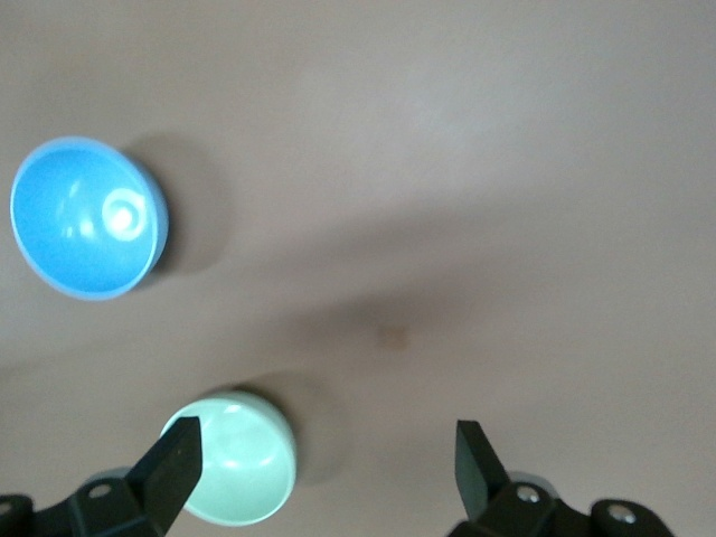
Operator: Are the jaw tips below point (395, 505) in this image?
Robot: No.
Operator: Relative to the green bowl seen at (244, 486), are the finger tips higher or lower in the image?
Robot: Higher.
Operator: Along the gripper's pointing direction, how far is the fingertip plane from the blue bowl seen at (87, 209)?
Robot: About 25.0 centimeters.
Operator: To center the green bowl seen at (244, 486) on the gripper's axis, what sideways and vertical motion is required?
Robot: 10.4 centimeters left / 18.8 centimeters down.
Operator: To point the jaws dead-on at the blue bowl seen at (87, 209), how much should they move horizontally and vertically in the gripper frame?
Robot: 24.1 centimeters left / 8.8 centimeters up.
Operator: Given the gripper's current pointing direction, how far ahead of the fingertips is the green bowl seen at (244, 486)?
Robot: About 25.1 centimeters.
